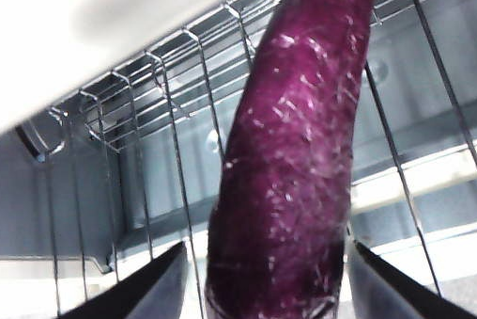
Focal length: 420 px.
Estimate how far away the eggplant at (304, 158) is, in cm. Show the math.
Actual span ≈ 3.4 cm
Opposite edges: (227, 148), (351, 165)
Apparent span = √((351 - 227)² + (165 - 148)²) = 125 px
Distance from the camera = focal length · actual span / apparent span = 420 · 3.4 / 125 = 11.4 cm
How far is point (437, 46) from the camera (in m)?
0.199
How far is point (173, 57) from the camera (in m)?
0.265
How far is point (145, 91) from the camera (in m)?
0.276
